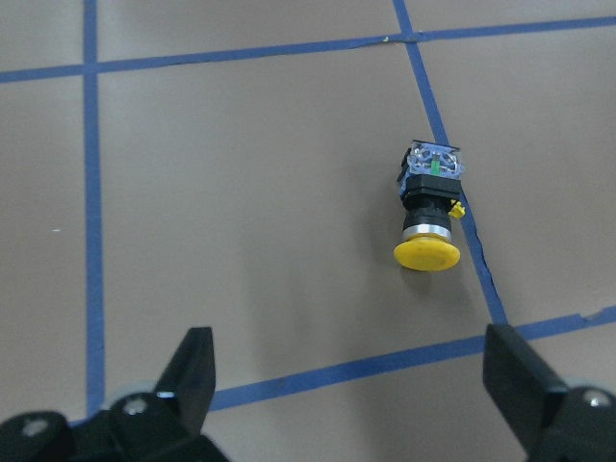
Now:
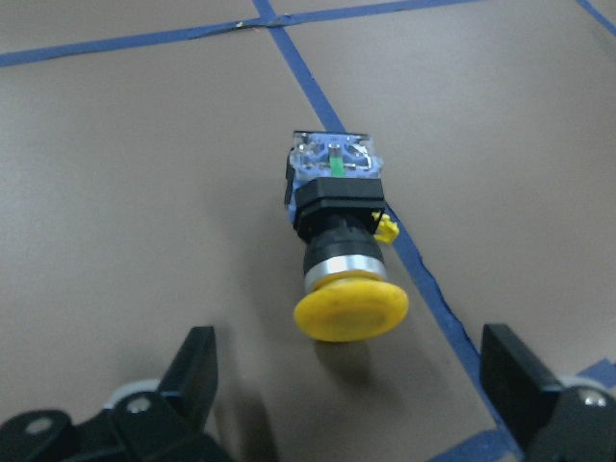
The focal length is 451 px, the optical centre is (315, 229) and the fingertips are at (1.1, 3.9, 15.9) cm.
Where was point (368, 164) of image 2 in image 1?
[455, 168]
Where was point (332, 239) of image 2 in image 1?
[423, 213]
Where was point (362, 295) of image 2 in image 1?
[434, 247]
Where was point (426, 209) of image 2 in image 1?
[488, 198]
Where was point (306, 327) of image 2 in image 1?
[399, 259]
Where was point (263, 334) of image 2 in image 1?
[373, 257]
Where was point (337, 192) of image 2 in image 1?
[432, 184]
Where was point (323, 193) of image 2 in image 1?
[423, 184]
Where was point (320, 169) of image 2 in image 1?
[425, 168]
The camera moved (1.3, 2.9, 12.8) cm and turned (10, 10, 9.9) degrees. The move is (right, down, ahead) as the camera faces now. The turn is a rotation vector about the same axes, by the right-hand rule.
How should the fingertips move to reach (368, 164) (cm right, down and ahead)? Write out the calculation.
In image 1: (455, 168)
Lens distortion: small
With the camera's turn undone = (455, 168) rotated by (-10, -10, -9.9) degrees = (366, 232)
Parallax in y = 232 - 164 = 68 px
Pixels from centre = 232 - 229 = 3 px
Depth = (focal length · move down - pixels from centre · move ahead) / parallax = (451 · 2.9 - 3 · 12.8) / 68 = (1307.9 - 38.4) / 68 = 1269.5 / 68 = 18.7 cm
Right of the camera = (x - centre x) · depth / focal length = (368 - 315) · 18.7 / 451 = 2.2 cm
Down from the camera = (y - centre y) · depth / focal length = (164 - 229) · 18.7 / 451 = -2.7 cm
From the fingertips = (right, down, depth) - fingertips = (2.2, -2.7, 18.7) - (1.1, 3.9, 15.9) = (1.1, -6.6, 2.8) cm
Between the fingers? no
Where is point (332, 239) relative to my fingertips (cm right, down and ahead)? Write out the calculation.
In image 1: (423, 213)
Lens distortion: small
With the camera's turn undone = (423, 213) rotated by (-10, -10, -9.9) degrees = (345, 280)
Parallax in y = 280 - 239 = 41 px
Pixels from centre = 280 - 229 = 51 px
Depth = (focal length · move down - pixels from centre · move ahead) / parallax = (451 · 2.9 - 51 · 12.8) / 41 = (1307.9 - 652.8) / 41 = 655.1 / 41 = 16.0 cm
Right of the camera = (x - centre x) · depth / focal length = (332 - 315) · 16.0 / 451 = 0.6 cm
Down from the camera = (y - centre y) · depth / focal length = (239 - 229) · 16.0 / 451 = 0.4 cm
From the fingertips = (right, down, depth) - fingertips = (0.6, 0.4, 16.0) - (1.1, 3.9, 15.9) = (-0.5, -3.5, 0.1) cm
Between the fingers? no
